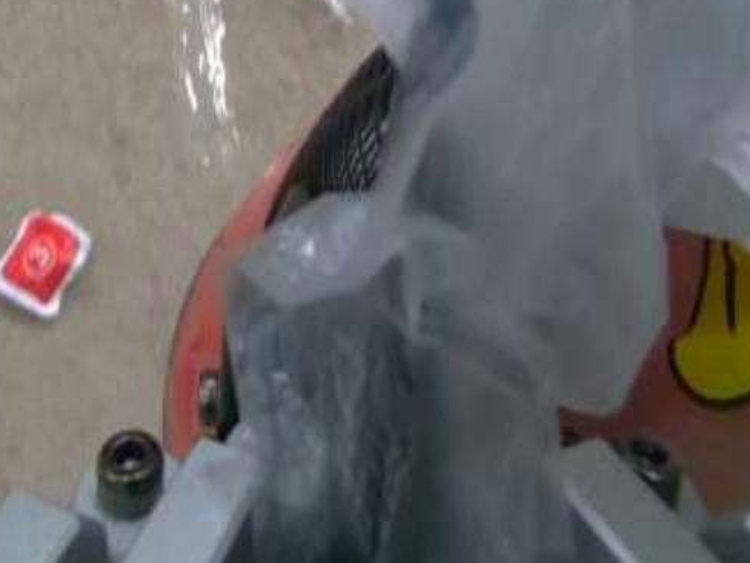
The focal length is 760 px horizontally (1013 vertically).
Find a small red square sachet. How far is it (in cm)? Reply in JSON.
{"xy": [46, 251], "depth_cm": 47.3}
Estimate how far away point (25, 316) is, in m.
0.47
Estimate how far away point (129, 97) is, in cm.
53.4
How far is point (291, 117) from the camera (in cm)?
56.3
